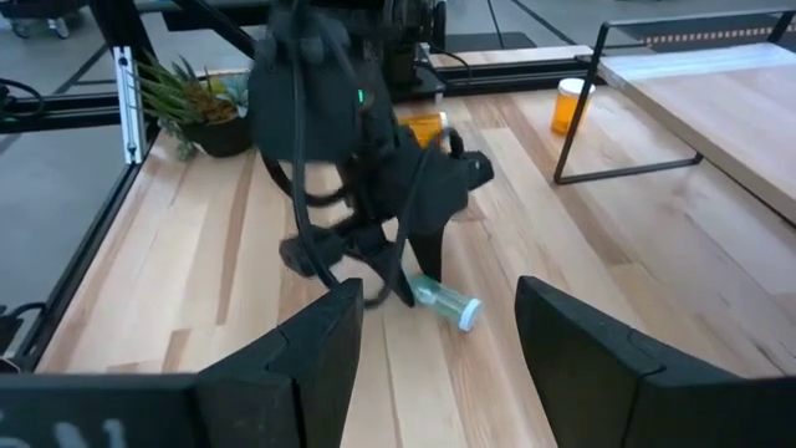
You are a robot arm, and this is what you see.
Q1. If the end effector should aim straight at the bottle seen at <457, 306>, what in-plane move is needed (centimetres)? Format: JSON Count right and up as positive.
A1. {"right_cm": 3.3, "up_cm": -12.3}

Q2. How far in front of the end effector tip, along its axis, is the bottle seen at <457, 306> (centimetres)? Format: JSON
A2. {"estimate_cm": 19.2}

